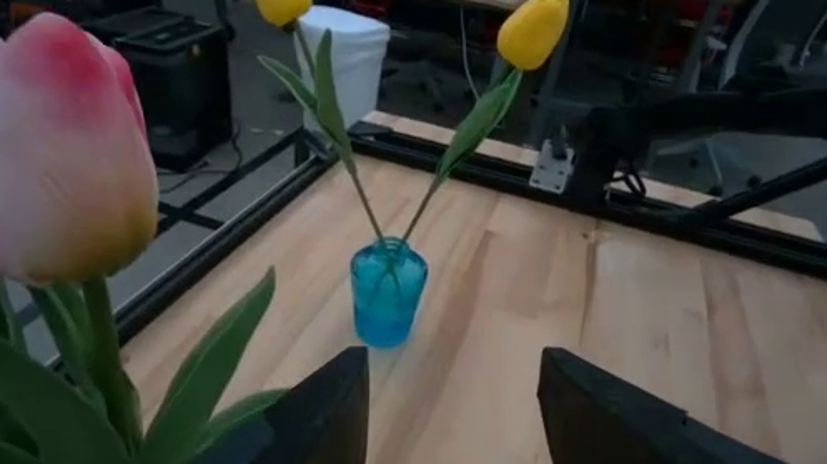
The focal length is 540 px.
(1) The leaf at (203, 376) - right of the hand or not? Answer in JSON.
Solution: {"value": false}
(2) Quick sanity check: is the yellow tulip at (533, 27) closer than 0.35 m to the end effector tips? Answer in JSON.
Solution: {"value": true}
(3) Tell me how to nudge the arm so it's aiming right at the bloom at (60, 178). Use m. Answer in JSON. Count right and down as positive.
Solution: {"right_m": -0.068, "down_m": -0.041}
